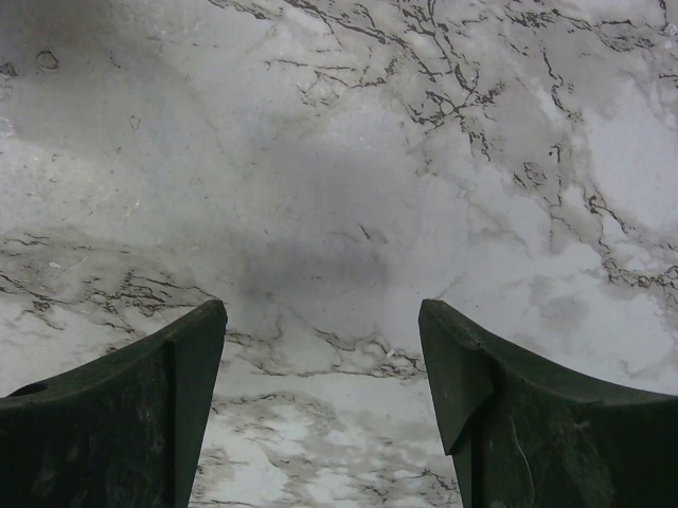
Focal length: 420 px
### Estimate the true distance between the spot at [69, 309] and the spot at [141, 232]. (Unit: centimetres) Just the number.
4.3

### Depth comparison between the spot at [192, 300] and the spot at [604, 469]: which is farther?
spot at [192, 300]

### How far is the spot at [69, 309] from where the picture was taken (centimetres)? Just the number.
15.8

